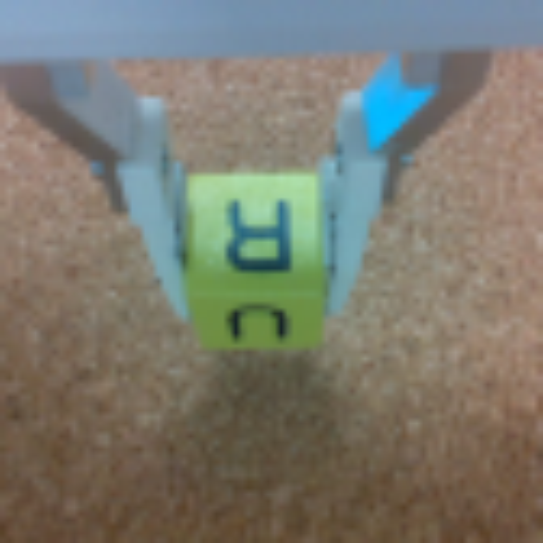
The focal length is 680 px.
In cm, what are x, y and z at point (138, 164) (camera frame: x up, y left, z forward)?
(2.3, 2.9, 14.3)

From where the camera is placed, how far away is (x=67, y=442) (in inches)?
8.42

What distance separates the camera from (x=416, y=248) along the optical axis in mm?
250

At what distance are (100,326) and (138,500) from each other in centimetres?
6.2

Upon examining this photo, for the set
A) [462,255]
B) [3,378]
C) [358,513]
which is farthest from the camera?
[462,255]

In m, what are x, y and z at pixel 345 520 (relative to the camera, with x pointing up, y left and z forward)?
(-0.073, -0.020, 0.200)

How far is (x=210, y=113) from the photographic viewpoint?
0.29 metres

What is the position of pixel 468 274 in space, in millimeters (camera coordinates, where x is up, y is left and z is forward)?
(-1, -68, 244)

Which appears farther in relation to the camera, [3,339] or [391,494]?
[3,339]

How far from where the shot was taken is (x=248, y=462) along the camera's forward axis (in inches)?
8.25

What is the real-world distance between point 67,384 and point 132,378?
0.02 metres

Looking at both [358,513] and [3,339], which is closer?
[358,513]

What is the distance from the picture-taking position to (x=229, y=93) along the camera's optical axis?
0.29 m

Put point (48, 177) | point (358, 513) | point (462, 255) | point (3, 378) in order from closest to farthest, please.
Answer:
1. point (358, 513)
2. point (3, 378)
3. point (462, 255)
4. point (48, 177)

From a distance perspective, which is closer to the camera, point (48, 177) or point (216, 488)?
point (216, 488)

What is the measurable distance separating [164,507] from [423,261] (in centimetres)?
12.2

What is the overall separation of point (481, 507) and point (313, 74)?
189 mm

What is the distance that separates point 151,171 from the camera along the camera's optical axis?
5.67 inches

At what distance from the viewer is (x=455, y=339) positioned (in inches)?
9.07

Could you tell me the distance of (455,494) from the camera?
0.669ft

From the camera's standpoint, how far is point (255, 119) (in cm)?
28.5

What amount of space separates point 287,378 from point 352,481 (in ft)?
0.13

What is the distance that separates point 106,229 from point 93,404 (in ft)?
0.23
